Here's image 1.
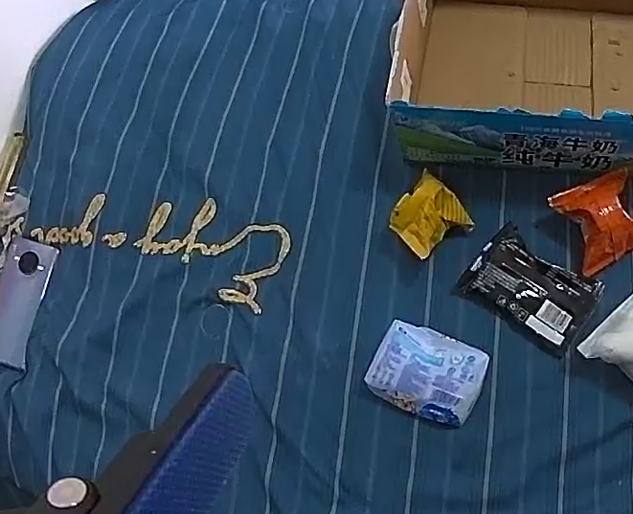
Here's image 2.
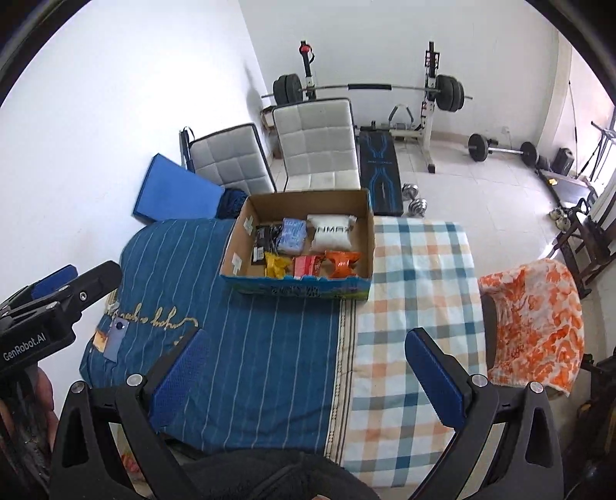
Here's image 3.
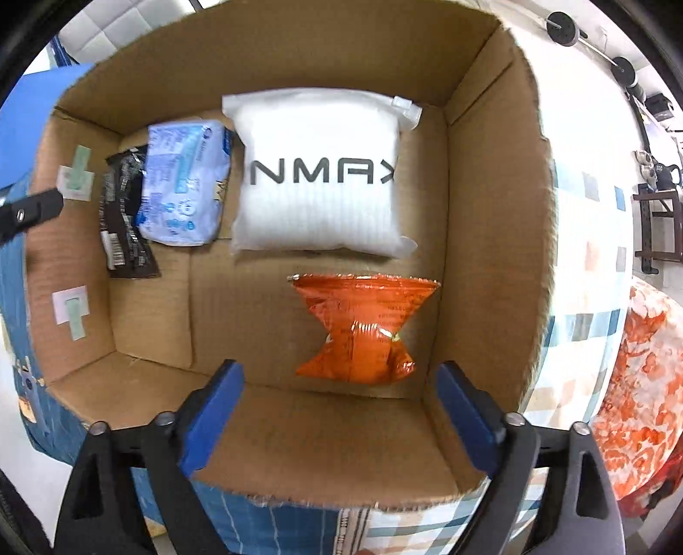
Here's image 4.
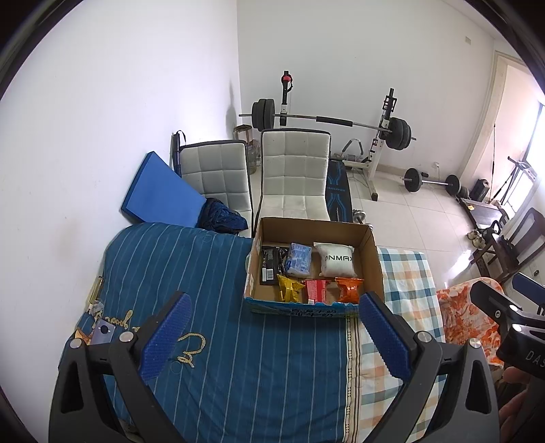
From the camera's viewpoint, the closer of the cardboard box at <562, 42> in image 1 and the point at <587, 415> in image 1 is the point at <587, 415> in image 1.
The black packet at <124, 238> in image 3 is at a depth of 17 cm.
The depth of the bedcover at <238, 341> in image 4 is 46 cm.
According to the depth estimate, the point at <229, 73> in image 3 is 13 cm from the camera.
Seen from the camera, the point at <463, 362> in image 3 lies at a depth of 13 cm.
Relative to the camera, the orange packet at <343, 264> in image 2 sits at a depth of 50 cm.
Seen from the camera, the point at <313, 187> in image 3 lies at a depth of 12 cm.
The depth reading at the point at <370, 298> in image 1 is 55 cm.
